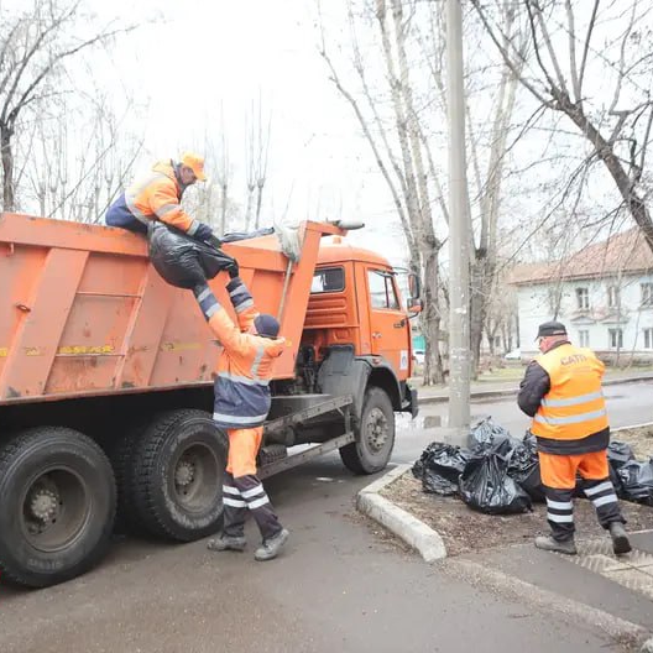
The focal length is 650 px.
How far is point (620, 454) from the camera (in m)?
5.523
